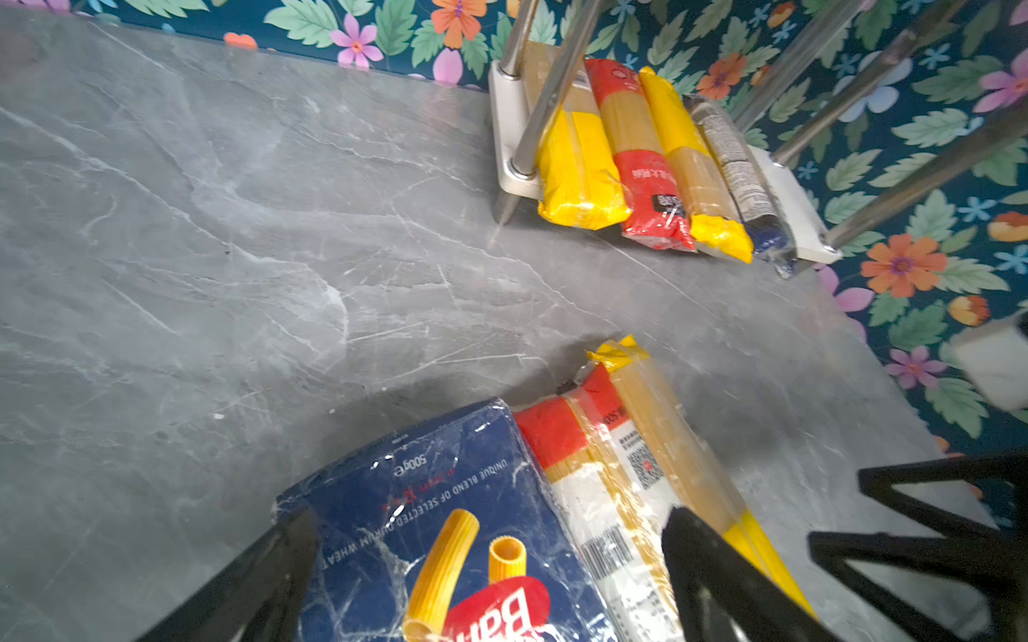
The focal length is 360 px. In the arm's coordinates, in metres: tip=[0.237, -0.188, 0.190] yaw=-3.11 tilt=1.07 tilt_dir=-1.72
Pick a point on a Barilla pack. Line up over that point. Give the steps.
Barilla pack: pixel (447, 558)
Going straight down, the gripper lands at: (426, 548)
Error right in the picture ≈ 0.012 m
Error up in the picture ≈ -0.004 m
Picture right, in the arm's axes = (cos(yaw), sin(yaw)) = (cos(-3.11), sin(-3.11)) = (-1.000, -0.032)
Picture up, in the arm's axes = (-sin(yaw), cos(yaw)) = (0.032, -1.000)
Move = error right × picture right + error up × picture up = 0.012 × (-1.000, -0.032) + (-0.004) × (0.032, -1.000) = (-0.012, 0.004) m
New position = tip + move = (0.237, -0.188) + (-0.012, 0.004) = (0.225, -0.184) m
Length of the move = √((-0.012)² + 0.004²) = 0.013 m
Lined up before the move (within 0.02 m)? 0.013 < 0.02, so yes
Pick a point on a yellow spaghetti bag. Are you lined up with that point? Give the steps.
Yellow spaghetti bag: pixel (719, 232)
Going straight down, the gripper lands at: (426, 548)
Error right in the picture ≈ 0.267 m
Error up in the picture ≈ 0.263 m
Picture right, in the arm's axes = (cos(yaw), sin(yaw)) = (cos(-3.11), sin(-3.11)) = (-1.000, -0.032)
Picture up, in the arm's axes = (-sin(yaw), cos(yaw)) = (0.032, -1.000)
Move = error right × picture right + error up × picture up = 0.267 × (-1.000, -0.032) + 0.263 × (0.032, -1.000) = (-0.259, -0.272) m
New position = tip + move = (0.237, -0.188) + (-0.259, -0.272) = (-0.022, -0.460) m
Length of the move = √((-0.259)² + (-0.272)²) = 0.376 m
Lined up (within 0.02 m)? 0.376 ≥ 0.02, so no
